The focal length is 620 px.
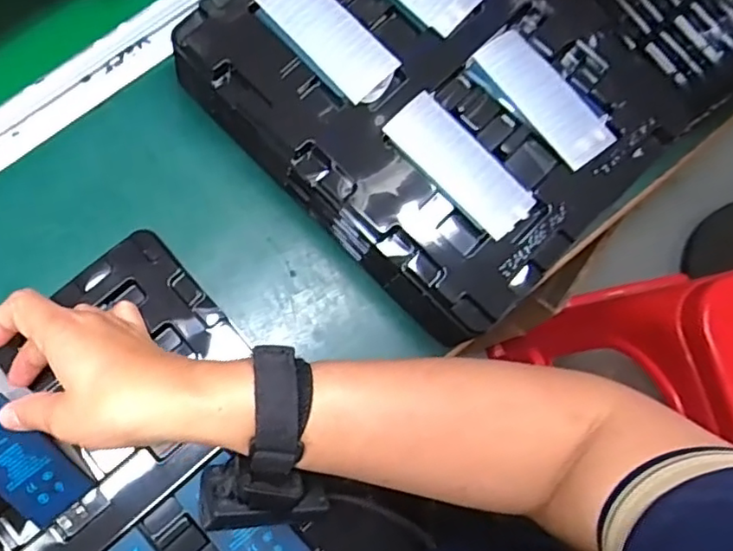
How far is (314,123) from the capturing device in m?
0.396

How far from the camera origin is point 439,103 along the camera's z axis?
0.417m

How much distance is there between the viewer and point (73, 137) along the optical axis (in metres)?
0.416

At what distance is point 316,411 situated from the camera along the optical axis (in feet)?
0.999

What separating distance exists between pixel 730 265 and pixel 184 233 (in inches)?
44.64

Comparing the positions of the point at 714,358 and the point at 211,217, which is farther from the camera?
the point at 714,358

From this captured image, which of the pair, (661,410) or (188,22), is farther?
(188,22)

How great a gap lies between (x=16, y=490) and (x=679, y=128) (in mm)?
510

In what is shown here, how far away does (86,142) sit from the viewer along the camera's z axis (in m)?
0.416

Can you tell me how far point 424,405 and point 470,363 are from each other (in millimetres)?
31

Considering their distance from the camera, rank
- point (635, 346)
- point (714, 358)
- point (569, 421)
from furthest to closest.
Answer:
point (635, 346)
point (714, 358)
point (569, 421)

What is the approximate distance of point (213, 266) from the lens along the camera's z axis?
1.359ft

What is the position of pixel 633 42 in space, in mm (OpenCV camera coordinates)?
(177, -159, 476)

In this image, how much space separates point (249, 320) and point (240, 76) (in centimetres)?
15.9

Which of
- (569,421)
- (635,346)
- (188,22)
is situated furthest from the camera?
(635,346)

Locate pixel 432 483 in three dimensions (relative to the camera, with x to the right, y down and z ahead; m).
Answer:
(0.031, 0.108, 0.323)

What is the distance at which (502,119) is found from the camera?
429 millimetres

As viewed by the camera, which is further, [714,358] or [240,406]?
[714,358]

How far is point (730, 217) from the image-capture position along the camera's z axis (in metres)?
1.254

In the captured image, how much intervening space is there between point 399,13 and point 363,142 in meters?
0.097

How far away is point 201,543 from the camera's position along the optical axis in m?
0.361

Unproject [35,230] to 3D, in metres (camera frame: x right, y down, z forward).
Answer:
(-0.229, -0.032, 0.392)

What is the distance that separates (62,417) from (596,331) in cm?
82.8
